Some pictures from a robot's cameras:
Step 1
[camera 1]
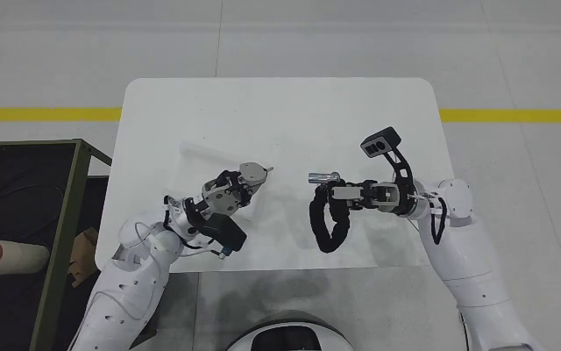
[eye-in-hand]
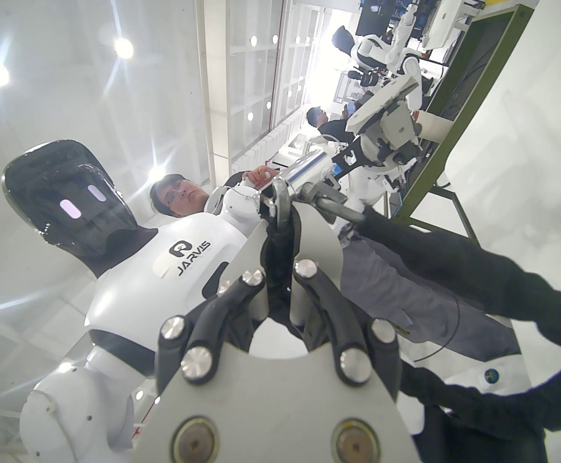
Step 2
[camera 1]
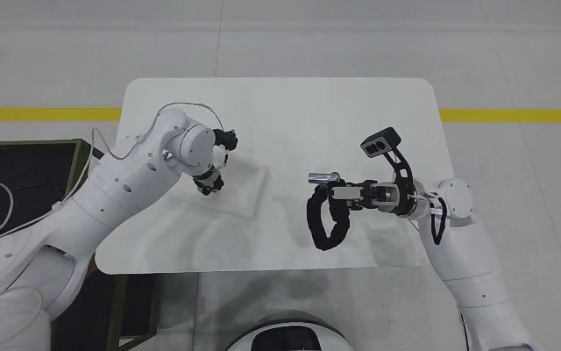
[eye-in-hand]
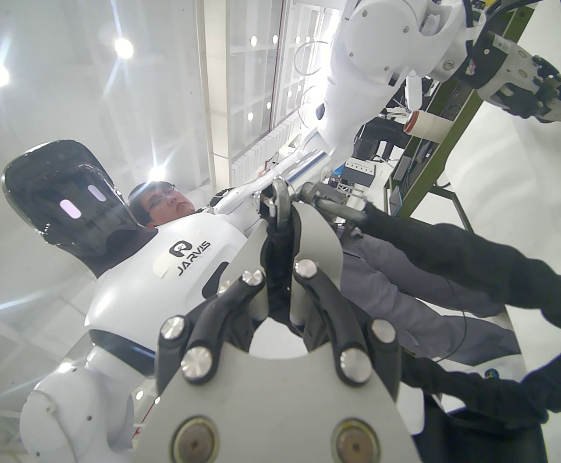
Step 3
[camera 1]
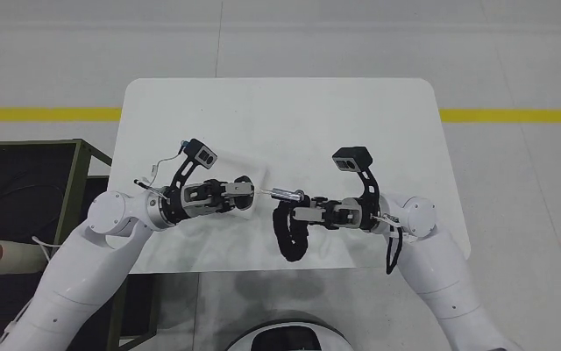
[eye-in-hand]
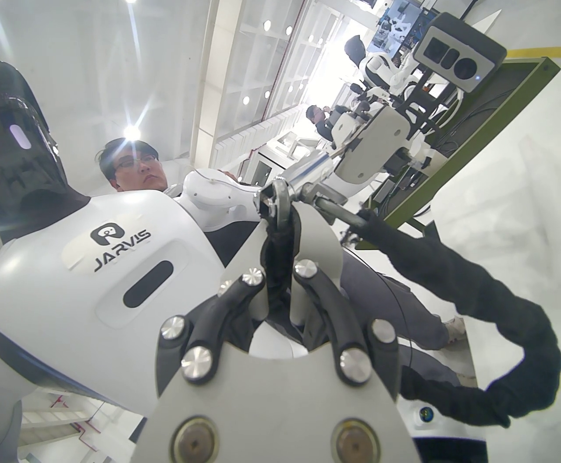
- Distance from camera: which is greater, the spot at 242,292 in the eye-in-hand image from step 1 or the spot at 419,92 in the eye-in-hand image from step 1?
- The spot at 419,92 in the eye-in-hand image from step 1
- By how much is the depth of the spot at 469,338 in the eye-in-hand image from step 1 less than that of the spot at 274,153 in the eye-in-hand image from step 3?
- 18.9 feet
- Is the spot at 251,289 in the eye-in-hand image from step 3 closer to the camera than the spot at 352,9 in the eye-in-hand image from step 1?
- Yes
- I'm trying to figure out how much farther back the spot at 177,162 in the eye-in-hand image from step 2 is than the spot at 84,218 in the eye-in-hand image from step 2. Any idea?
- 13.0 feet
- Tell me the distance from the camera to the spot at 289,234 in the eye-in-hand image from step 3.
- 0.4 feet
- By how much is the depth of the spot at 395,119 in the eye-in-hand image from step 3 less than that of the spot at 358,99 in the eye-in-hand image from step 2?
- 0.5 feet
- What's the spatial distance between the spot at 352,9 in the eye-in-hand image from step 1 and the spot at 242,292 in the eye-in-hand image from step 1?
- 22.2 feet
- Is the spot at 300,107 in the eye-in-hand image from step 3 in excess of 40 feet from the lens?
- No
